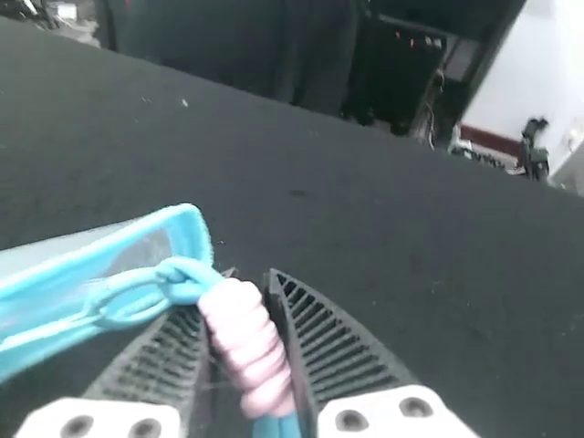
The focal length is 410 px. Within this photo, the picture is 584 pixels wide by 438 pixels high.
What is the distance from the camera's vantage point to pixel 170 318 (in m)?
0.106

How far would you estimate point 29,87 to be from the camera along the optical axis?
403 mm

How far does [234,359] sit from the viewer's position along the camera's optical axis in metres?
0.104

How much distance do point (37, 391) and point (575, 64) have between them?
139.6 centimetres

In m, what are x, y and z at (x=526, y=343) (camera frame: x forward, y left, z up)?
(0.269, -0.155, -0.084)

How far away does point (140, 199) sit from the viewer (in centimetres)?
31.8

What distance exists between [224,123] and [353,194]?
0.466ft

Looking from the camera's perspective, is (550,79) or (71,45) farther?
(550,79)

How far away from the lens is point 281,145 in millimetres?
376

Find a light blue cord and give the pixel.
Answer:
(137,287)

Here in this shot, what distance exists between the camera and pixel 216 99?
1.366ft

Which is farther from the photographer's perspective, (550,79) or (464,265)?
(550,79)

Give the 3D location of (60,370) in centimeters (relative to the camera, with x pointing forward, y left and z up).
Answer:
(23.5, 12.8, -8.8)

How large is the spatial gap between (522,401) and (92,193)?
0.322 meters

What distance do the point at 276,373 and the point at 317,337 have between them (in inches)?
0.63

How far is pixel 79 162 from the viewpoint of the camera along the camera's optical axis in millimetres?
339

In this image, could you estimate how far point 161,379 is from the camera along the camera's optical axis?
8.6 centimetres

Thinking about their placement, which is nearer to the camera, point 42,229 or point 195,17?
point 42,229
